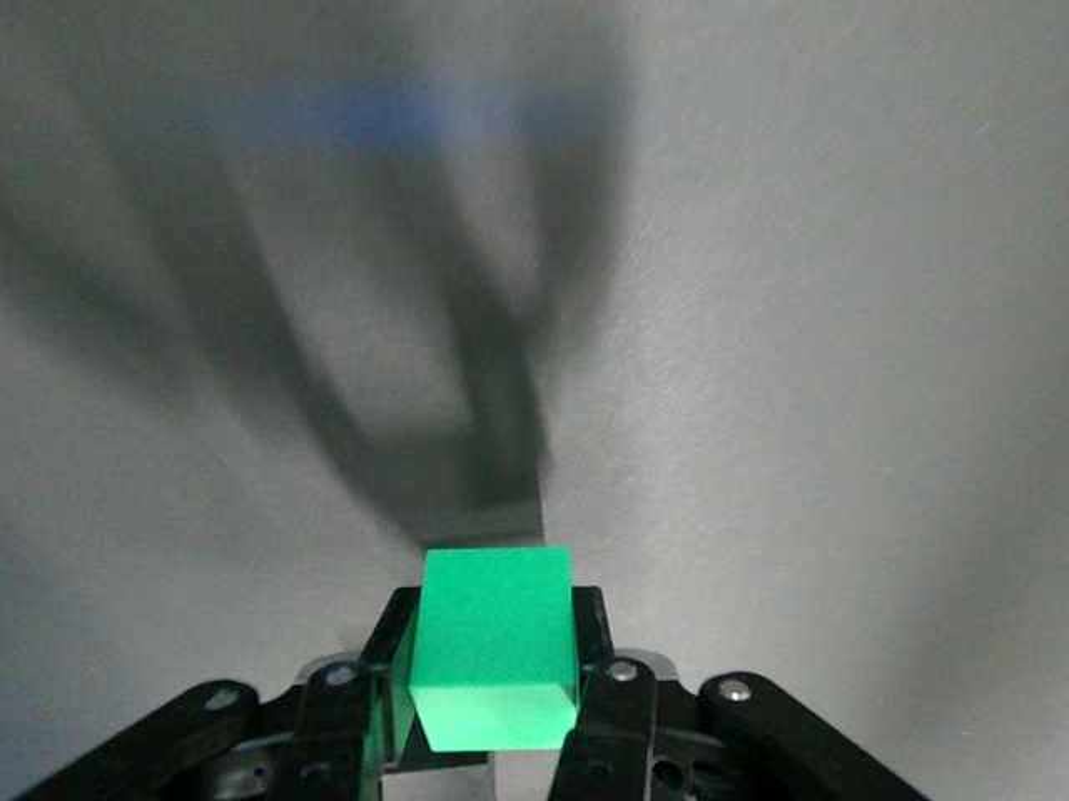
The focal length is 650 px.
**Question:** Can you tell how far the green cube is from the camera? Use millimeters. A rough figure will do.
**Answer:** 130 millimetres

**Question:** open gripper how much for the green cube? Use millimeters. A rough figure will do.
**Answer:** 33 millimetres

